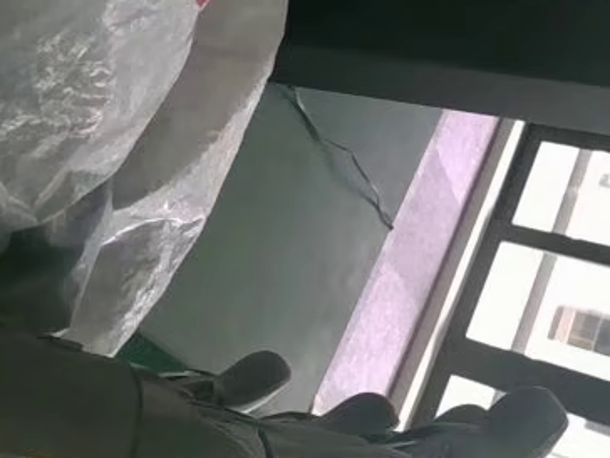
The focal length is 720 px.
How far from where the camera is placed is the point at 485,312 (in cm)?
194.6

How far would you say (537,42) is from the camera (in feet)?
0.92

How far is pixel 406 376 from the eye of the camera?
1813 millimetres

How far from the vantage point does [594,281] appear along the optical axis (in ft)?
6.30
